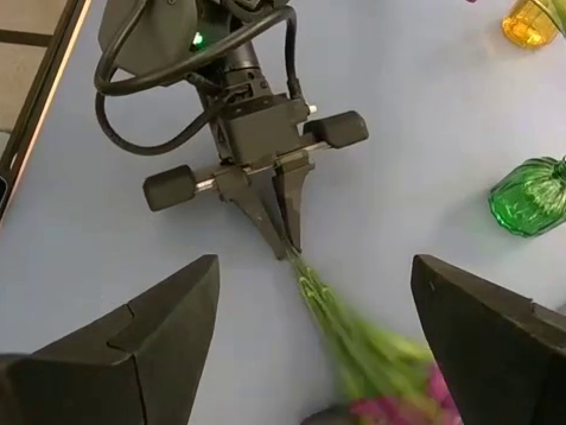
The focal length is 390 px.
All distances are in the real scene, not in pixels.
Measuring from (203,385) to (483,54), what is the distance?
49.5cm

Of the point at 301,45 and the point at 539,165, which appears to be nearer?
the point at 539,165

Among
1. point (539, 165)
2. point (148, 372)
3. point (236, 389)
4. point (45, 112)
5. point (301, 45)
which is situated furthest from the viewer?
point (301, 45)

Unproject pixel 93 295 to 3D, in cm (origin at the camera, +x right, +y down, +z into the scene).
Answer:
(-15.6, 6.8, 31.9)

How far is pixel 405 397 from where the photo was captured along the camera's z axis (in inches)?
11.37

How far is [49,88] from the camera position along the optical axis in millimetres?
410

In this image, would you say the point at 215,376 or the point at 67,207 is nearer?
the point at 215,376

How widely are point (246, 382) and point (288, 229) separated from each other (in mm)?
127

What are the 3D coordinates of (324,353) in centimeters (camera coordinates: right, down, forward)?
(3.4, 11.3, 31.0)

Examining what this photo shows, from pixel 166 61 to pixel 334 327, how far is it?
0.765ft

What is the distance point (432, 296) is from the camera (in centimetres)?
9.5

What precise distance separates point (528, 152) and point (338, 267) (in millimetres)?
259

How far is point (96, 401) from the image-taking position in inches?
1.87

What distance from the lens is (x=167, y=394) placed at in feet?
0.230

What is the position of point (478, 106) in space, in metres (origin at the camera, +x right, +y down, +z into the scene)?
(0.228, -0.124, 0.441)

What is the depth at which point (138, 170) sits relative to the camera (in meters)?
0.373

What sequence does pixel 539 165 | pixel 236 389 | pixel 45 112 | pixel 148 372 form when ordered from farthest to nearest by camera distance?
pixel 45 112 → pixel 539 165 → pixel 236 389 → pixel 148 372

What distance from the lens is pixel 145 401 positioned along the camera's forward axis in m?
0.061

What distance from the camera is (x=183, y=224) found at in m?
0.352

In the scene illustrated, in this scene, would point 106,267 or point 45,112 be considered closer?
point 106,267

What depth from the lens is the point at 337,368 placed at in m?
0.306

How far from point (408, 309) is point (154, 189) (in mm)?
232

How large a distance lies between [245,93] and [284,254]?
14.0 centimetres
